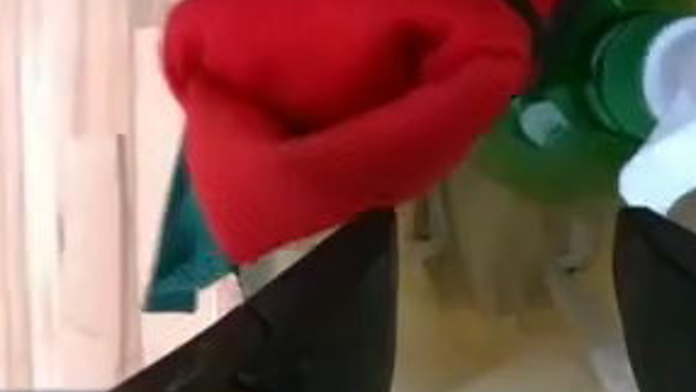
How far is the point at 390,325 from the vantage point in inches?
3.83

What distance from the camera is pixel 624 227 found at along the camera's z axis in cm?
9.7

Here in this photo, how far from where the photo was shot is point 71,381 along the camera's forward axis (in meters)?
0.424

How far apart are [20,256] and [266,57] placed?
341 millimetres

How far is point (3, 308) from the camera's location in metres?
0.438

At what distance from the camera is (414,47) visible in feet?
0.410

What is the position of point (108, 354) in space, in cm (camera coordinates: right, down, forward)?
(-11.6, 7.7, 41.3)

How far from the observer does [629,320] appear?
0.315 feet

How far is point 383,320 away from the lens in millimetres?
94

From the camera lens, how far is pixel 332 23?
125 millimetres

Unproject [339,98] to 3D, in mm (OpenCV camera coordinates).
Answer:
(-1, -16, 127)

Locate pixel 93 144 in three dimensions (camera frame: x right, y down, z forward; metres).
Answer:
(-0.123, -0.026, 0.403)

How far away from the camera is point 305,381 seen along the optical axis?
6.6 cm

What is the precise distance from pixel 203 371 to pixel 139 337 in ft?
1.157
